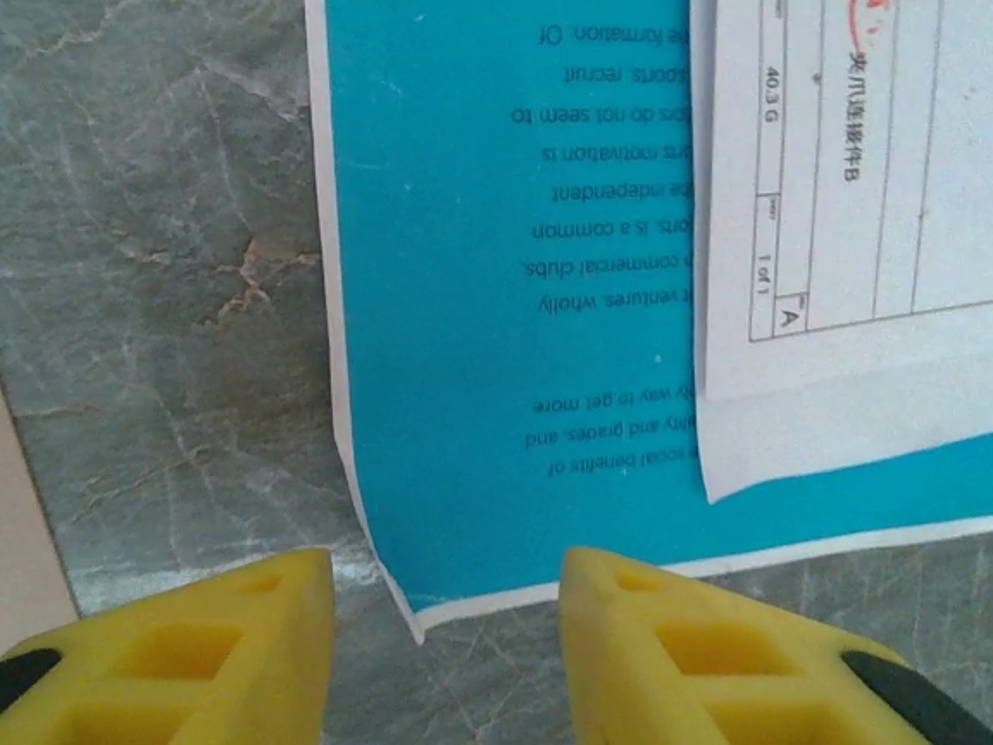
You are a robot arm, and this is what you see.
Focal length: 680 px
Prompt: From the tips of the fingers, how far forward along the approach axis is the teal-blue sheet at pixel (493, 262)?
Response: 3.9 cm.

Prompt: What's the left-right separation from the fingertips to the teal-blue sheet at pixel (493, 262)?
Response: Right: 0.7 cm.

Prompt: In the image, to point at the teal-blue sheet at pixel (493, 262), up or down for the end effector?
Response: Up.

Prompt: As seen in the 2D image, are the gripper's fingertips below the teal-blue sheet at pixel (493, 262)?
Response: Yes.

